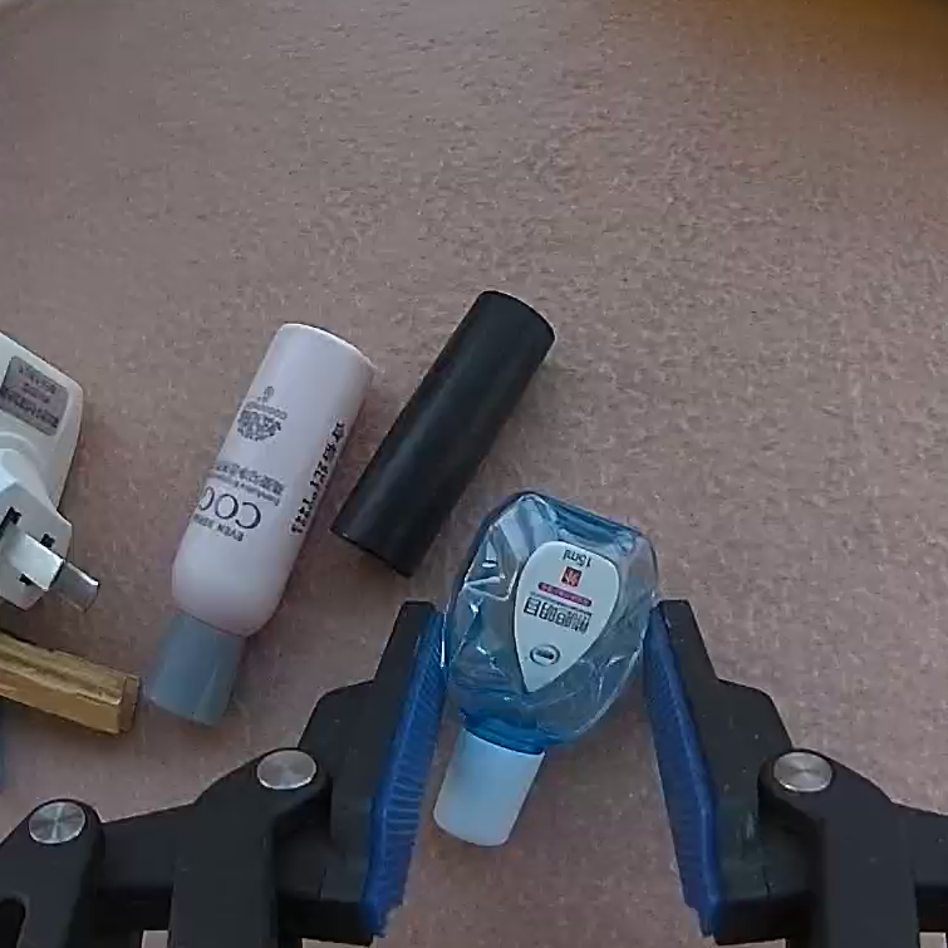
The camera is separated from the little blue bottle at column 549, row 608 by 10.9 cm.
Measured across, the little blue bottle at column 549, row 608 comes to 2.6 cm.
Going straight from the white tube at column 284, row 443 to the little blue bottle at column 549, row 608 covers 5.3 cm.
